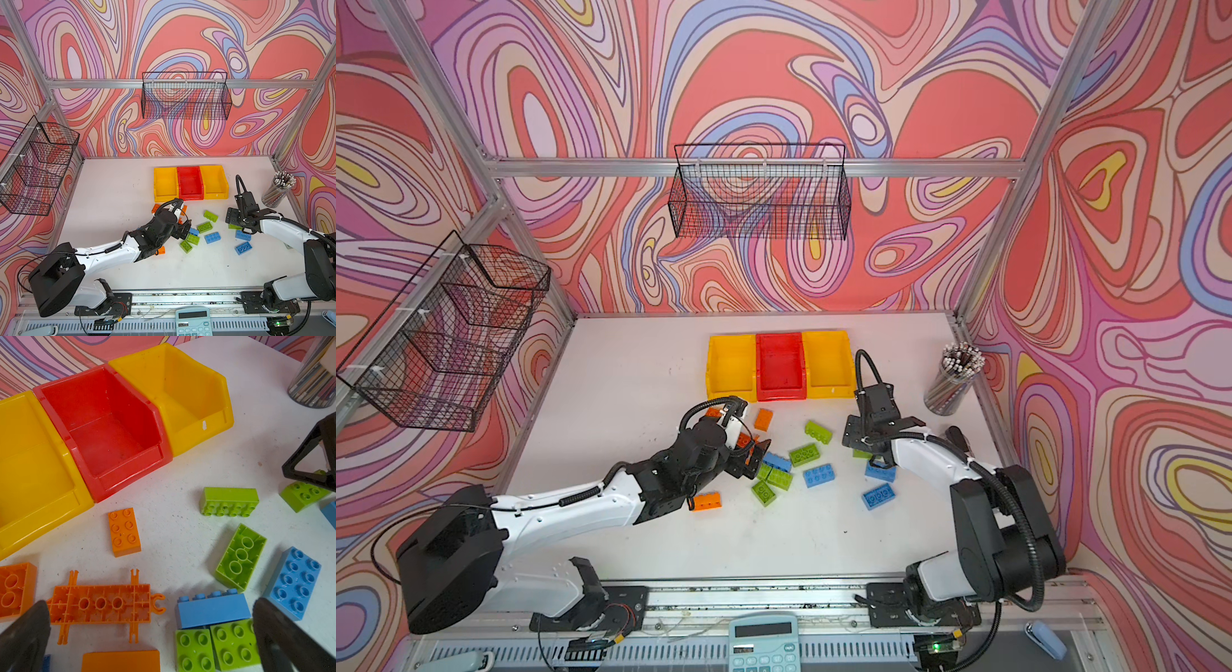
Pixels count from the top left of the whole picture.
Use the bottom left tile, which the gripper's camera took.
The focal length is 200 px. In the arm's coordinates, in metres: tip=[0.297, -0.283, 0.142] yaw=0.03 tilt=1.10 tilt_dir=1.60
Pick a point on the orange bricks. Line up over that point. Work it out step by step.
Orange bricks: at (124, 531)
Spot straight below the gripper: (145, 637)
Gap right in the picture: about -0.025 m
Gap up in the picture: about 0.097 m
Picture right, in the arm's axes = (cos(yaw), sin(yaw)) = (cos(0.03), sin(0.03)) = (1.000, 0.030)
Picture up, in the arm's axes = (-sin(yaw), cos(yaw)) = (-0.030, 1.000)
Move = gap right * picture right + gap up * picture up = -0.025 * (1.000, 0.030) + 0.097 * (-0.030, 1.000) = (-0.028, 0.096) m
Target = tip + move = (0.297, -0.283) + (-0.028, 0.096) = (0.269, -0.187) m
Distance to move = sqrt((-0.028)^2 + 0.096^2) = 0.100 m
Lined up already (within 0.02 m)? 0.100 >= 0.02, so no
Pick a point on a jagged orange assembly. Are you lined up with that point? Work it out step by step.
Jagged orange assembly: at (100, 604)
Spot straight below the gripper: (145, 637)
Gap right in the picture: about -0.045 m
Gap up in the picture: about 0.025 m
Picture right, in the arm's axes = (cos(yaw), sin(yaw)) = (cos(0.03), sin(0.03)) = (1.000, 0.030)
Picture up, in the arm's axes = (-sin(yaw), cos(yaw)) = (-0.030, 1.000)
Move = gap right * picture right + gap up * picture up = -0.045 * (1.000, 0.030) + 0.025 * (-0.030, 1.000) = (-0.046, 0.024) m
Target = tip + move = (0.297, -0.283) + (-0.046, 0.024) = (0.251, -0.259) m
Distance to move = sqrt((-0.046)^2 + 0.024^2) = 0.052 m
Lined up (within 0.02 m)? 0.052 >= 0.02, so no
